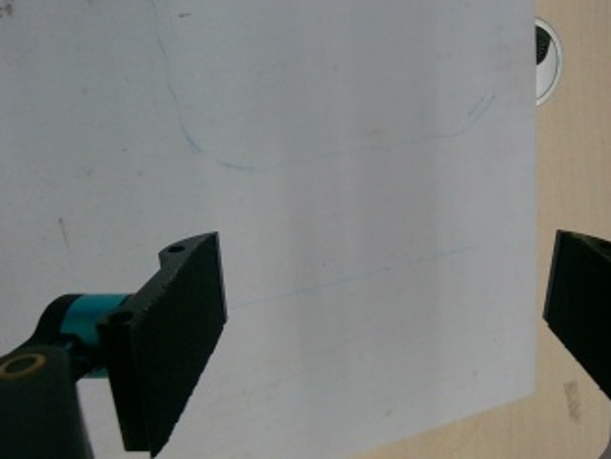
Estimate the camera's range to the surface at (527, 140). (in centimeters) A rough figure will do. roughly 25 centimeters
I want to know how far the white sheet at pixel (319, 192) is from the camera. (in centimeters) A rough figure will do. roughly 23 centimeters
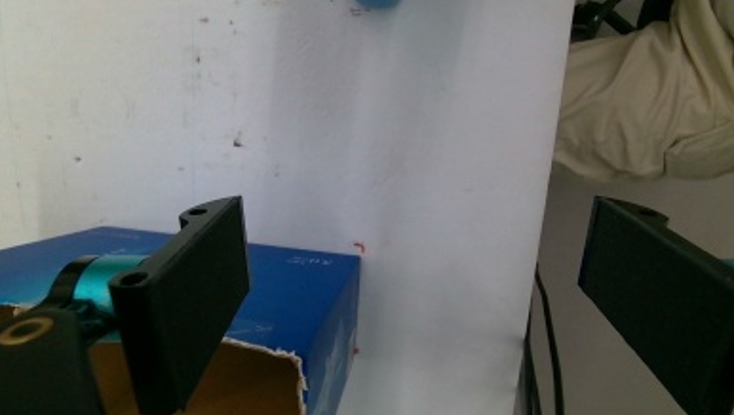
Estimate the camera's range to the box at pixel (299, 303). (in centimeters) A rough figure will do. roughly 25 centimeters
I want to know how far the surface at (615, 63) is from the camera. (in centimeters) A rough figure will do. roughly 41 centimeters
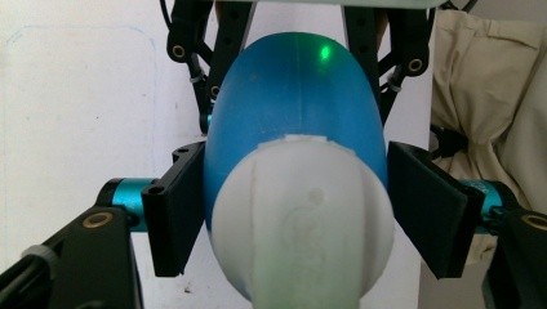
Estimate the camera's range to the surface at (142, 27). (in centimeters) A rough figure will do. roughly 31 centimeters
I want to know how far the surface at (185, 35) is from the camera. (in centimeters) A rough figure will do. roughly 13 centimeters
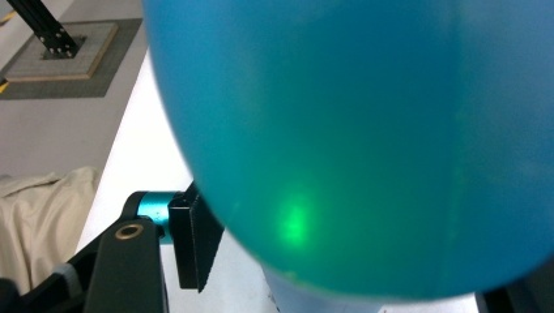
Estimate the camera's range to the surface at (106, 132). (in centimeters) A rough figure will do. roughly 116 centimeters
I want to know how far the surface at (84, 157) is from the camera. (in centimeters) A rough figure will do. roughly 110 centimeters
